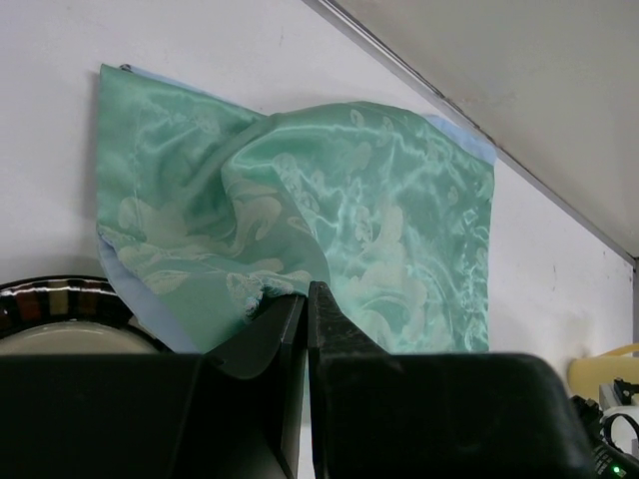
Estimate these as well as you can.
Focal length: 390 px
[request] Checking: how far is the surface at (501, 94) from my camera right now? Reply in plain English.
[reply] The z-distance from the camera to the surface at (501, 94) is 544 millimetres.
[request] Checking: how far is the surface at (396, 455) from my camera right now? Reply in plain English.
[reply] The z-distance from the camera to the surface at (396, 455) is 29 millimetres.
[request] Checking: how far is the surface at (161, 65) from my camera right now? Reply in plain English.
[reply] The z-distance from the camera to the surface at (161, 65) is 355 millimetres.
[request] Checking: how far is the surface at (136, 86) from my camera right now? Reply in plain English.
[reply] The z-distance from the camera to the surface at (136, 86) is 322 millimetres.
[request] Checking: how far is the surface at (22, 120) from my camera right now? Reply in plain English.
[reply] The z-distance from the camera to the surface at (22, 120) is 294 millimetres.
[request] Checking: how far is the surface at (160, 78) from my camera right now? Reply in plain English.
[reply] The z-distance from the camera to the surface at (160, 78) is 349 millimetres.
